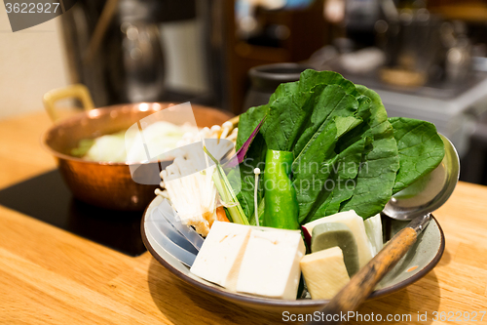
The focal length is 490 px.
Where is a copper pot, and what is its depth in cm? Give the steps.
Location: (106, 173)
Opposite edges: (52, 153), (231, 116)
Size in pixels = sqrt((231 - 52)^2 + (153 - 116)^2) = 183 px
True size: about 20.3 cm
Distance = focal length * true size / size in pixels = 490 * 20.3 / 183 = 54.4 cm
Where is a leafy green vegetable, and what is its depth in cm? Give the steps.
Location: (375, 162)
Opposite edges: (368, 217), (378, 95)
Size in pixels = sqrt((378 - 368)^2 + (217 - 95)^2) = 122 px
True size: about 10.5 cm
Distance = focal length * true size / size in pixels = 490 * 10.5 / 122 = 42.2 cm
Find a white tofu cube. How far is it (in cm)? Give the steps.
Location: (272, 264)
Opposite edges: (256, 294), (289, 230)
Size in pixels = sqrt((289 - 256)^2 + (294 - 230)^2) = 72 px
True size: about 5.2 cm
Distance = focal length * true size / size in pixels = 490 * 5.2 / 72 = 35.4 cm
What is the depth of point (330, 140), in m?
0.419
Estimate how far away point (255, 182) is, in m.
0.448
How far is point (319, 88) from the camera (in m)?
0.439
